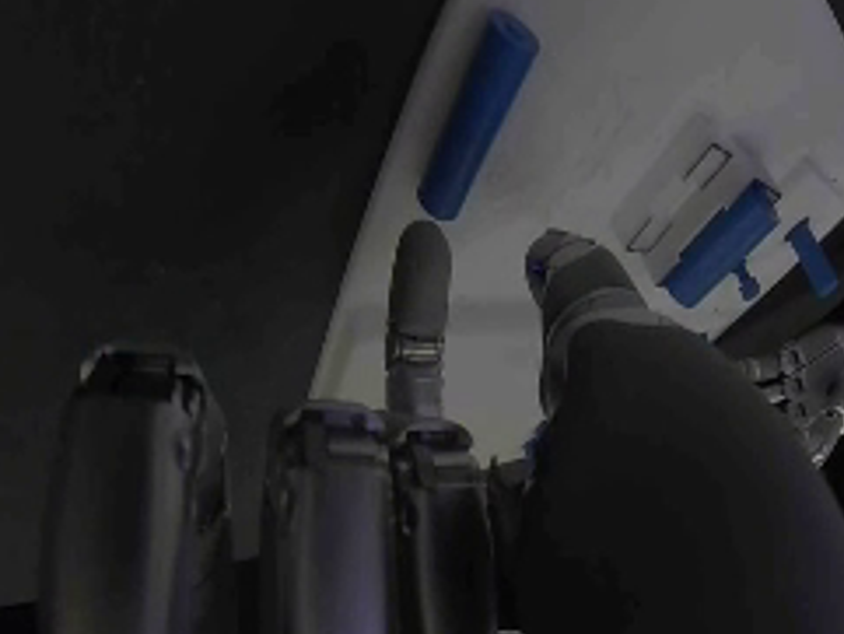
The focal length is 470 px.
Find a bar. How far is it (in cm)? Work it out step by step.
Location: (485, 110)
Opposite edges: (427, 212), (518, 23)
Apparent span = √((518 − 427)² + (212 − 23)²) = 210 px
True span ≈ 5.2 cm
Depth = focal length × true span / apparent span = 470 × 5.2 / 210 = 11.6 cm
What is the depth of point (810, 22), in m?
0.150
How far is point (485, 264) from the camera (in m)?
0.196
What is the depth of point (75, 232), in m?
0.110
